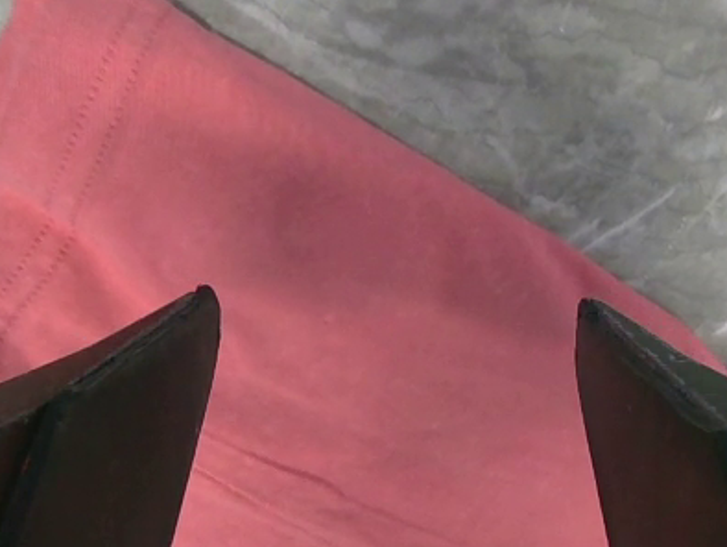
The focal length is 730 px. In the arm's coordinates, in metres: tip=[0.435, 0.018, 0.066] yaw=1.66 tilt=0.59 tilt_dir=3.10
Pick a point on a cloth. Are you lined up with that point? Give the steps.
Cloth: pixel (392, 507)
Spot straight below the gripper: (387, 237)
Error right in the image ≈ 0.001 m
Error up in the image ≈ -0.092 m
Image right, in the arm's axes = (cos(yaw), sin(yaw)) = (cos(1.66), sin(1.66)) = (-0.089, 0.996)
Image up, in the arm's axes = (-sin(yaw), cos(yaw)) = (-0.996, -0.089)
Move = error right × image right + error up × image up = 0.001 × (-0.089, 0.996) + (-0.092) × (-0.996, -0.089) = (0.092, 0.009) m
Target = tip + move = (0.435, 0.018) + (0.092, 0.009) = (0.527, 0.027) m
Length of the move = √(0.092² + 0.009²) = 0.092 m
Lined up (within 0.02 m)? 0.092 ≥ 0.02, so no
